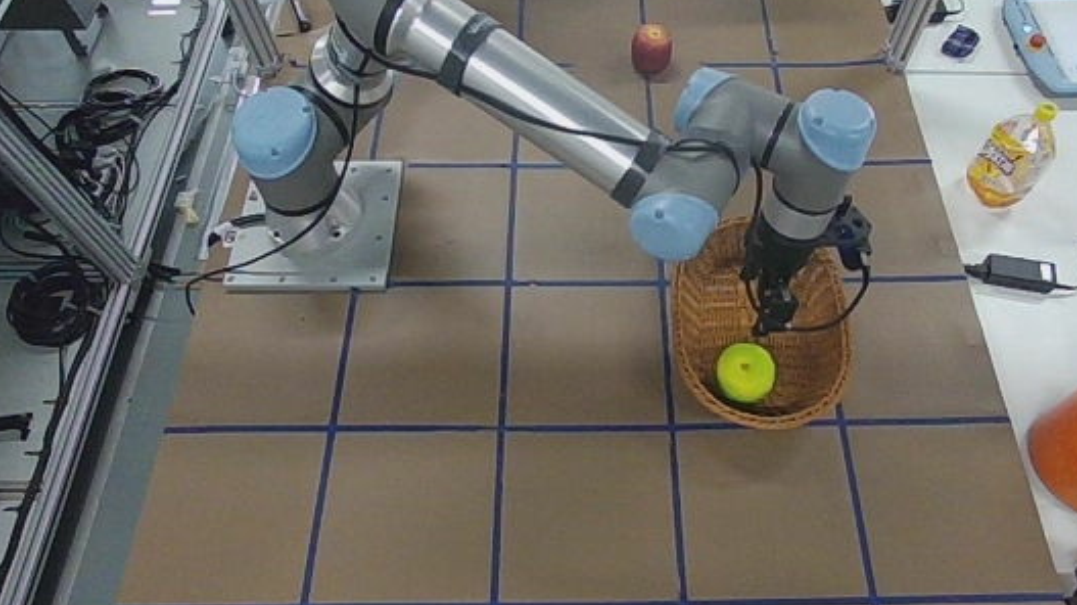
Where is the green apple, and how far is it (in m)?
(746, 373), 1.010 m
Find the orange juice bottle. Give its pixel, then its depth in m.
(1016, 148), 1.264 m
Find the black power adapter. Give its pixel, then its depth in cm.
(1020, 272), 125.5 cm
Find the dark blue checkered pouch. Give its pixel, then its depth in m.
(961, 41), 1.517 m
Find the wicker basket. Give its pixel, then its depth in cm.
(714, 303), 114.3 cm
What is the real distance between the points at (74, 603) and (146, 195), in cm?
107.5
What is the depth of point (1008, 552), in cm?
97.2
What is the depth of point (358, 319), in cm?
115.4
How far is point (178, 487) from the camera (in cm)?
102.4
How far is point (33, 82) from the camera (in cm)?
231.7
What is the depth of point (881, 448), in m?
1.04
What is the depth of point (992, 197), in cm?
133.3
